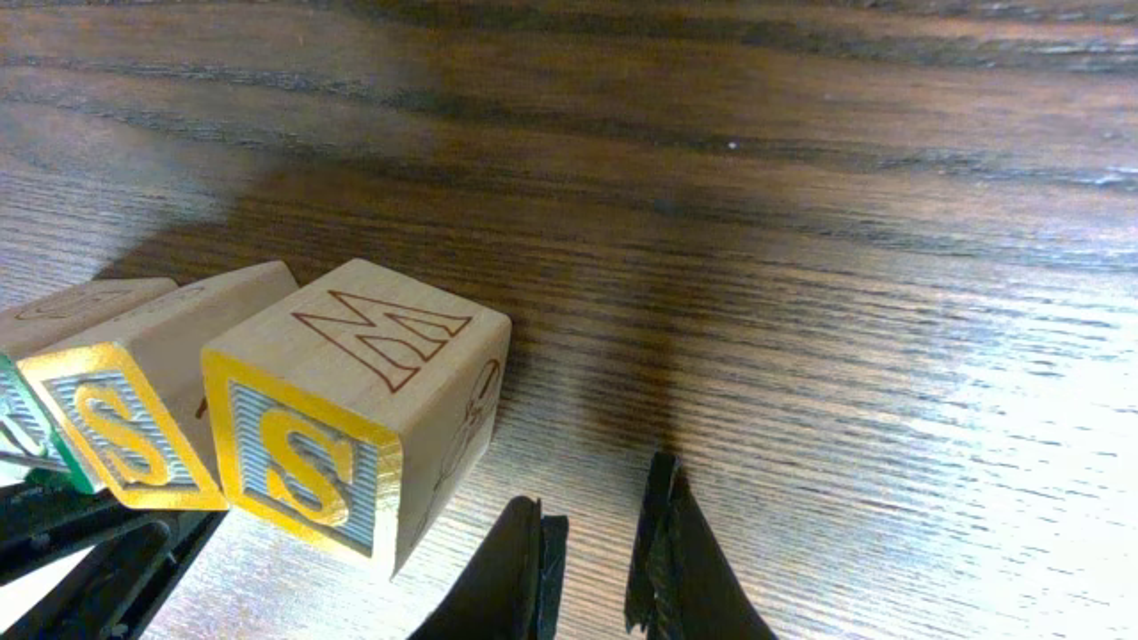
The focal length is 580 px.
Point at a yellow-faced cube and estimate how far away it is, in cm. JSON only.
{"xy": [352, 376], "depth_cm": 7.2}
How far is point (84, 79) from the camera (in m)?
0.099
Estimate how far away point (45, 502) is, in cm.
10.3
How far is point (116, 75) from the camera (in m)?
0.096
